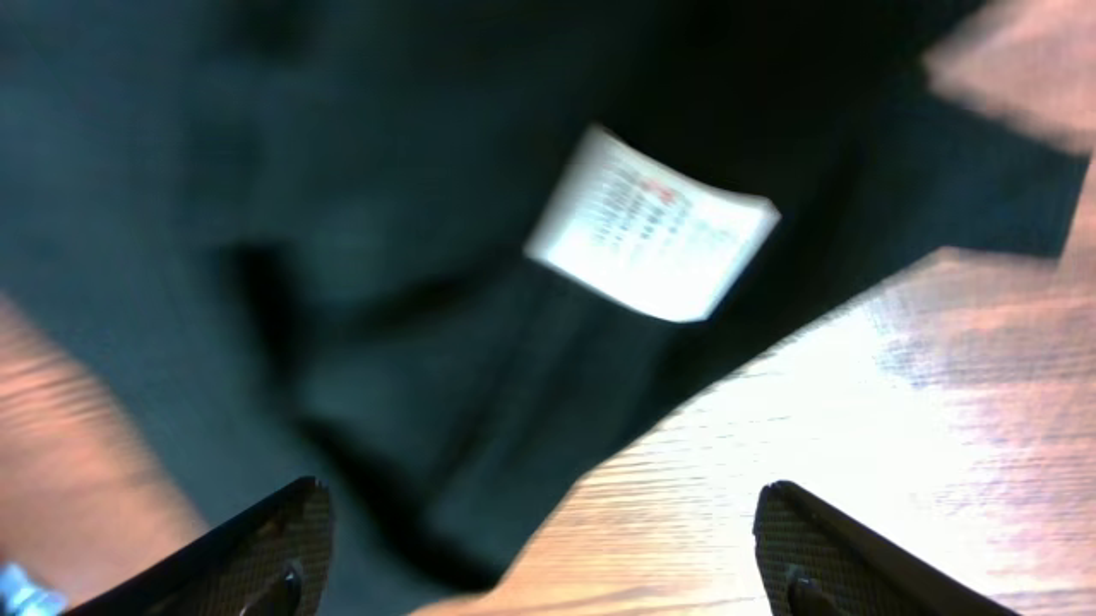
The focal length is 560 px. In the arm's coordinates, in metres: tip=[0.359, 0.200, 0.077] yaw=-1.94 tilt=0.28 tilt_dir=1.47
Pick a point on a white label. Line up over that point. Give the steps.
White label: at (653, 236)
Where the gripper would land: (618, 296)
Gap right in the picture ~ 0.009 m
Gap up in the picture ~ 0.019 m
Picture right, in the arm's axes = (cos(yaw), sin(yaw)) = (cos(-1.94), sin(-1.94)) = (-0.361, -0.933)
Picture up, in the arm's axes = (-sin(yaw), cos(yaw)) = (0.933, -0.361)
Move = gap right * picture right + gap up * picture up = 0.009 * (-0.361, -0.933) + 0.019 * (0.933, -0.361) = (0.014, -0.015) m
New position = tip + move = (0.359, 0.200) + (0.014, -0.015) = (0.373, 0.185) m
Length of the move = sqrt(0.014**2 + (-0.015)**2) = 0.021 m
Lined up before moving (within 0.02 m)? 0.021 >= 0.02, so no
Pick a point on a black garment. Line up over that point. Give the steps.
Black garment: at (283, 159)
Where the gripper would land: (618, 296)
Gap right in the picture ~ -0.107 m
Gap up in the picture ~ 0.034 m
Picture right, in the arm's axes = (cos(yaw), sin(yaw)) = (cos(-1.94), sin(-1.94)) = (-0.361, -0.933)
Picture up, in the arm's axes = (-sin(yaw), cos(yaw)) = (0.933, -0.361)
Move = gap right * picture right + gap up * picture up = -0.107 * (-0.361, -0.933) + 0.034 * (0.933, -0.361) = (0.070, 0.088) m
New position = tip + move = (0.359, 0.200) + (0.070, 0.088) = (0.429, 0.288) m
Length of the move = sqrt(0.070**2 + 0.088**2) = 0.112 m
Lined up before moving (within 0.02 m)? 0.112 >= 0.02, so no
